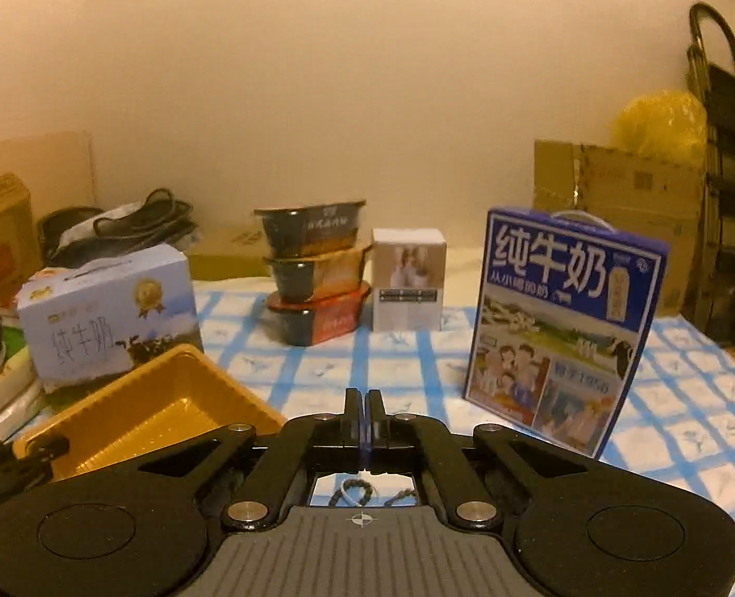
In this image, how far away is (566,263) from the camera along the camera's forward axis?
398 millimetres

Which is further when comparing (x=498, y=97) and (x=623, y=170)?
(x=498, y=97)

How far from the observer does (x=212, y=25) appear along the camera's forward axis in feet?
3.394

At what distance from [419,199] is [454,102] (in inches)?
13.84

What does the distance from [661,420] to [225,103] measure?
4.755 feet

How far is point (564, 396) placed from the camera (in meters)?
0.434

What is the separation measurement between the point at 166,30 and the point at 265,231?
108.9cm

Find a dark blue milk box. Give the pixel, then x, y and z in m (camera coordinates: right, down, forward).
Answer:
[565, 330], at (0.233, 0.037, 0.416)

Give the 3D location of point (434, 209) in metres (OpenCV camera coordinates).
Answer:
(0.223, -0.300, 1.274)

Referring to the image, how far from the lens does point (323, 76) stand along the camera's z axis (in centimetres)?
111.5

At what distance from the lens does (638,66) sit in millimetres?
989

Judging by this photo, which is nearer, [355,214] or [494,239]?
[494,239]

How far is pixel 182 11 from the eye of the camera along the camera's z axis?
3.295ft

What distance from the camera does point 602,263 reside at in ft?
1.197

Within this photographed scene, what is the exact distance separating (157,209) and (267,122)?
474 millimetres

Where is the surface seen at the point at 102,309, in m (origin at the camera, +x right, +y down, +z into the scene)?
(-0.365, 0.013, 0.449)

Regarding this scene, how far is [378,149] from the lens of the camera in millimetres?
1208

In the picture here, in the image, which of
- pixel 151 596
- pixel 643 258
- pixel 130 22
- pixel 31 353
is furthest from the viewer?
pixel 130 22
